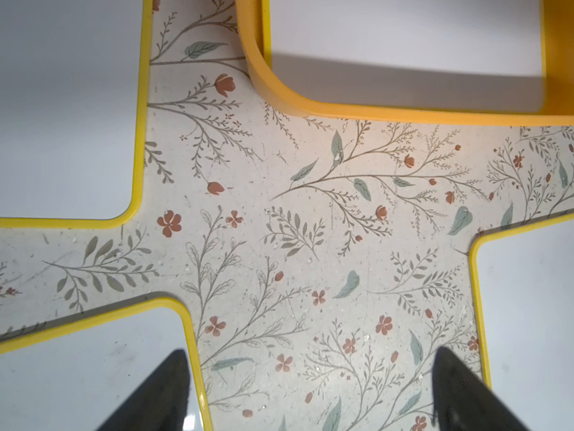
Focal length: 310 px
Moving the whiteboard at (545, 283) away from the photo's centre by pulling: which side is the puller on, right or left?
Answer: right
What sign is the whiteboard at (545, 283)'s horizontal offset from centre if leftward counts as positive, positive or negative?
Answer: negative
